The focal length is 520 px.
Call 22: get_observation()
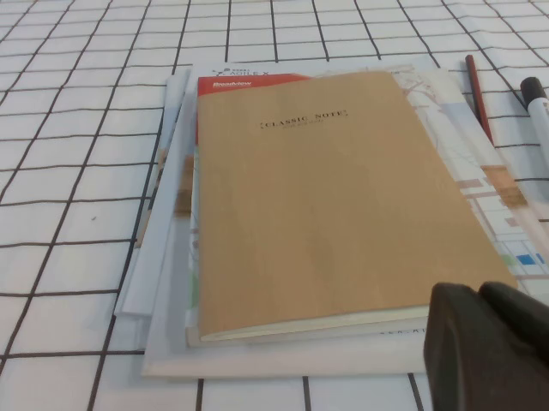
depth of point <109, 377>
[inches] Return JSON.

{"estimate_in": 9.7}

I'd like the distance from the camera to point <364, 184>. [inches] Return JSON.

{"estimate_in": 11.3}

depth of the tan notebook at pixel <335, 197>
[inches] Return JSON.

{"estimate_in": 11.0}

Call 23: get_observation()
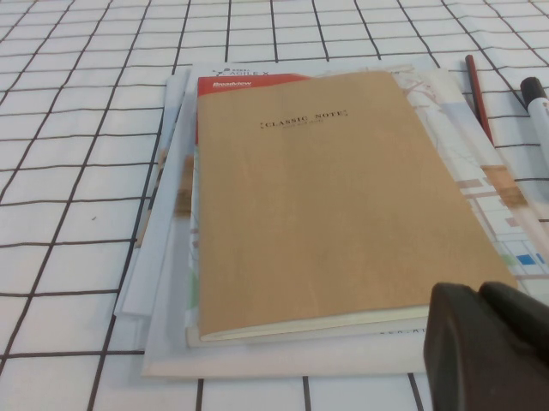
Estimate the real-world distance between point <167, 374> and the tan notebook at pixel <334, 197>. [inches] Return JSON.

{"estimate_in": 4.9}

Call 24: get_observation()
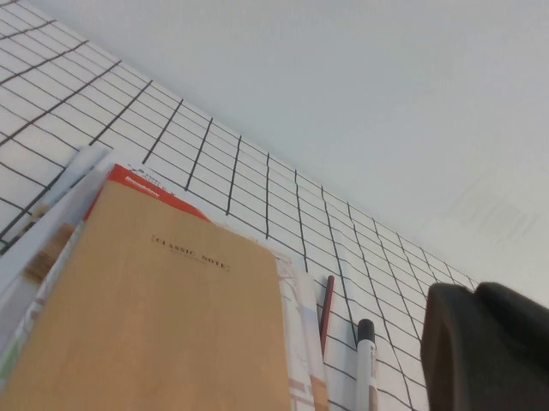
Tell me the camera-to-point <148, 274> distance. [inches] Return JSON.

{"estimate_in": 12.2}

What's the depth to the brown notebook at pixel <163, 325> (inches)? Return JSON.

{"estimate_in": 11.1}

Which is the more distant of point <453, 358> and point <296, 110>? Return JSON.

{"estimate": "point <296, 110>"}

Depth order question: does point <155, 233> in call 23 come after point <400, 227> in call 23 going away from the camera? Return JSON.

{"estimate": true}

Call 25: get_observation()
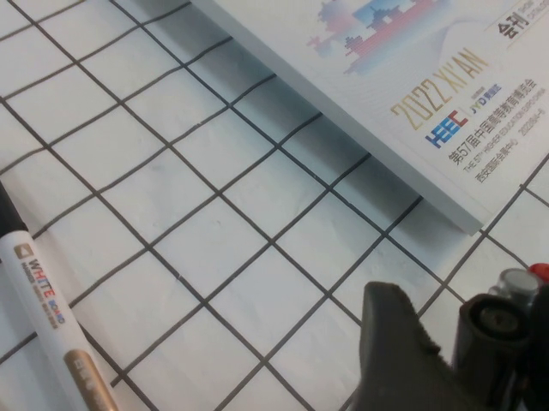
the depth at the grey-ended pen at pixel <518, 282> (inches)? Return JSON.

{"estimate_in": 4.6}

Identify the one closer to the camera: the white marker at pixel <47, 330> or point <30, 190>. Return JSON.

{"estimate": "white marker at pixel <47, 330>"}

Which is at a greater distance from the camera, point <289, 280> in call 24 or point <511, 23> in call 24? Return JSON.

{"estimate": "point <511, 23> in call 24"}

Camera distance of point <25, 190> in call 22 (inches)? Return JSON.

{"estimate_in": 14.1}

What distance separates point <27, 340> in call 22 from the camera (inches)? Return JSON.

{"estimate_in": 10.4}

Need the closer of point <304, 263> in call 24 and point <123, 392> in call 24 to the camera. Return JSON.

{"estimate": "point <123, 392> in call 24"}

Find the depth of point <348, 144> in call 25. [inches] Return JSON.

{"estimate_in": 12.1}

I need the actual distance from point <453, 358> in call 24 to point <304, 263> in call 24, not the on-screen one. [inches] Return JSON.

{"estimate_in": 17.7}

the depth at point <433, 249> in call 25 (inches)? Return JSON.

{"estimate_in": 11.0}

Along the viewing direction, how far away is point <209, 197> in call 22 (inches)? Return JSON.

{"estimate_in": 11.3}

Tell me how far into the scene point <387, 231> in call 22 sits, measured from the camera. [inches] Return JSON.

{"estimate_in": 10.2}

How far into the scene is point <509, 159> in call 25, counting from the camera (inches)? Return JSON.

{"estimate_in": 11.1}

